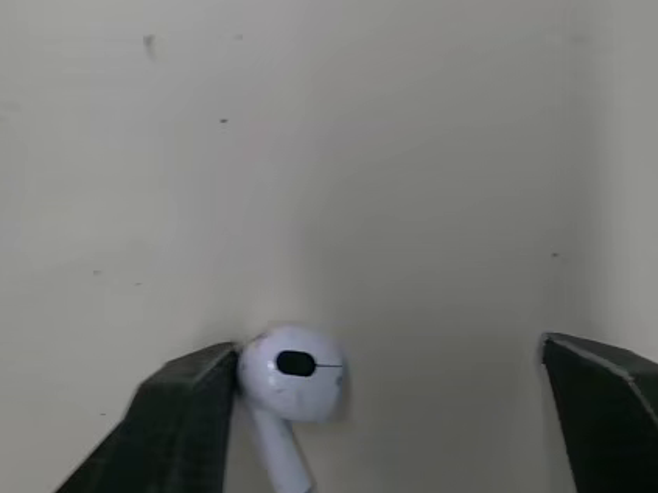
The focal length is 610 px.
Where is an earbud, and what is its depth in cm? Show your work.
Pixel: (291, 375)
Endpoints: (264, 462), (305, 327)
Apparent size = √((305 − 264)² + (462 − 327)²) = 141 px
Physical size ≈ 2.4 cm
Distance from the camera = focal length × physical size / apparent size = 610 × 2.4 / 141 = 10.4 cm
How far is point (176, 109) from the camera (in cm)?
9.5
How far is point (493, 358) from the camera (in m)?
0.105
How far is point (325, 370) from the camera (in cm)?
10.0
